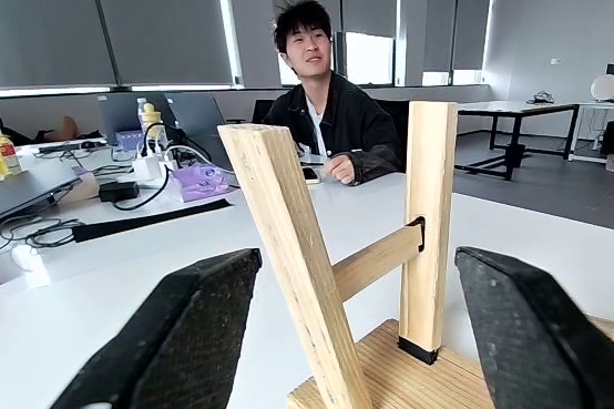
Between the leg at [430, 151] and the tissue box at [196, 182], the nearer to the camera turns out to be the leg.
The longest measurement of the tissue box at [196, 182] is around 14.6 cm.
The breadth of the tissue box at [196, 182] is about 7.7 cm.
